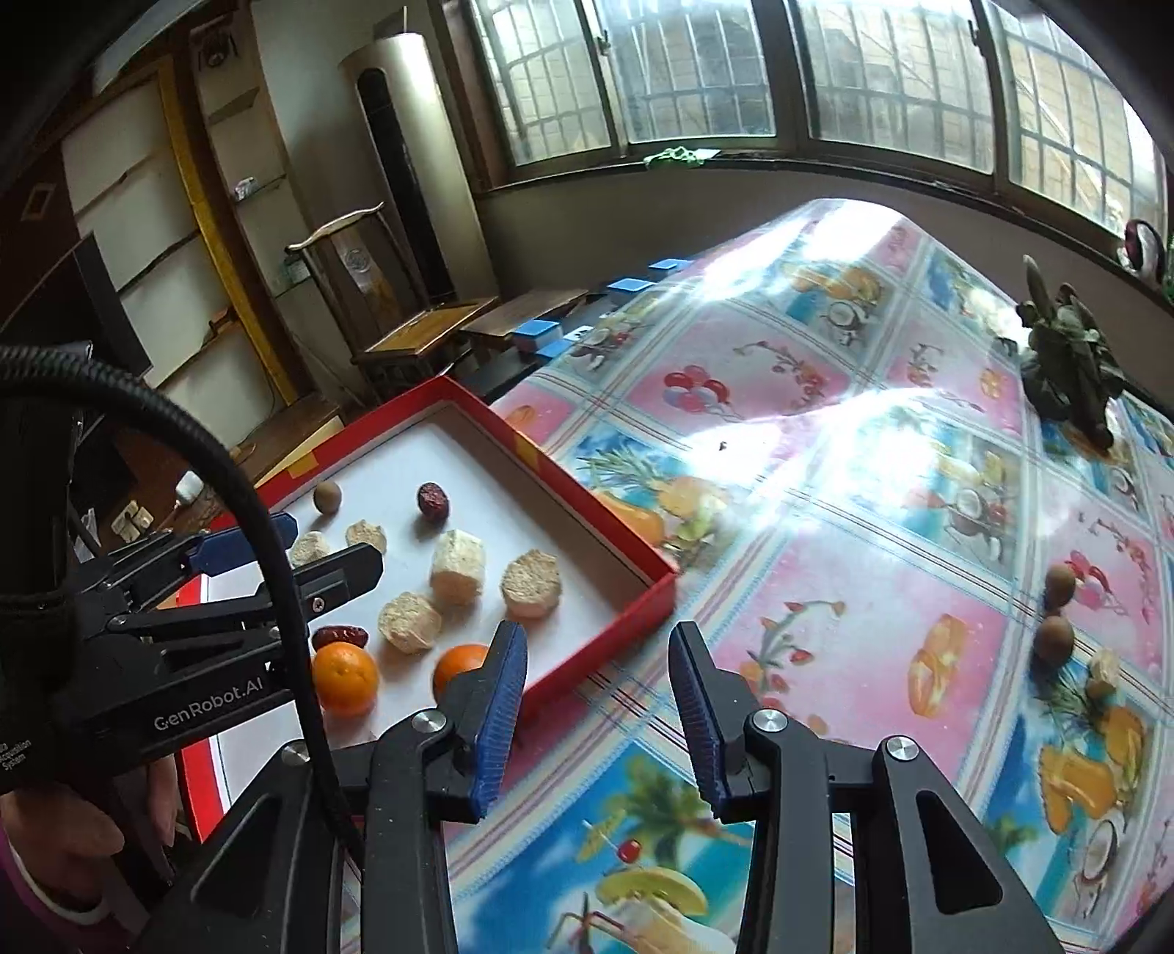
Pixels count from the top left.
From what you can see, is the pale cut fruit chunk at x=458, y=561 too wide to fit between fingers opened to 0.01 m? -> Yes.
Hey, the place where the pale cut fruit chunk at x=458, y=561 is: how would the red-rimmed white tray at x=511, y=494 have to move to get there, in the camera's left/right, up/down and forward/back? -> Left: 0.014 m, down: 0.034 m, back: 0.062 m.
